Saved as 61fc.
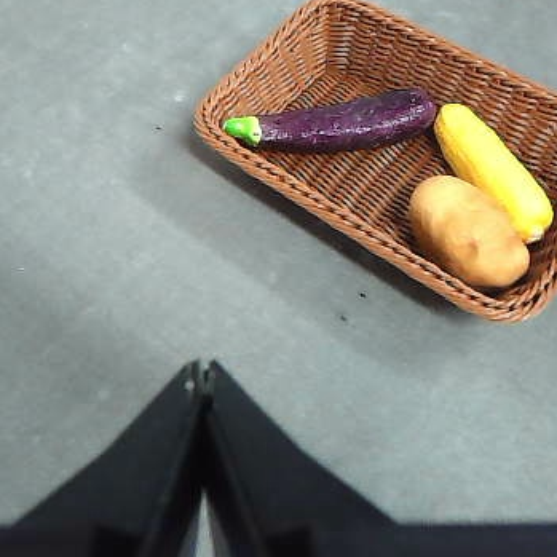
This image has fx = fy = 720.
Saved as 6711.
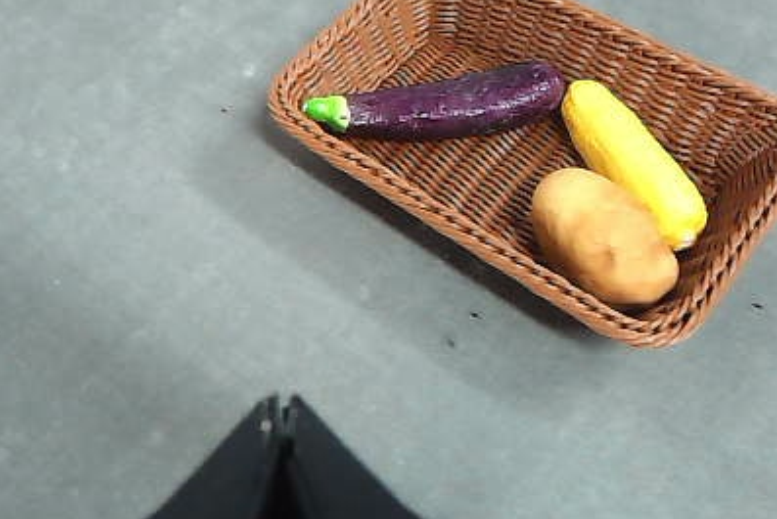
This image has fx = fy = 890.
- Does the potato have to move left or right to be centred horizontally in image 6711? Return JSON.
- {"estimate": "left"}
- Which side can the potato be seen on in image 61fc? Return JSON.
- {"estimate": "right"}
